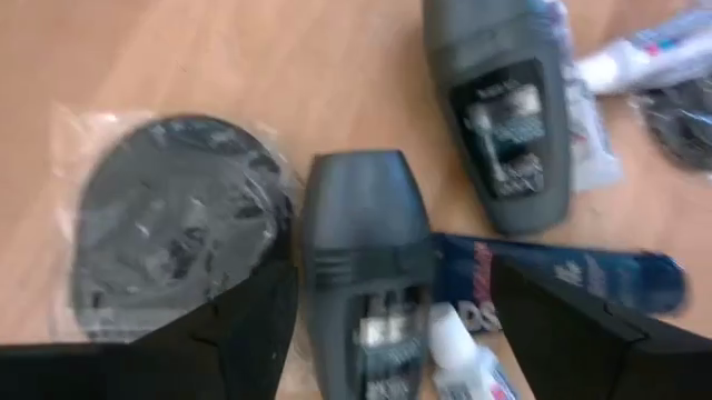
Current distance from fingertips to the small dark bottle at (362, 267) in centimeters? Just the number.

1.0

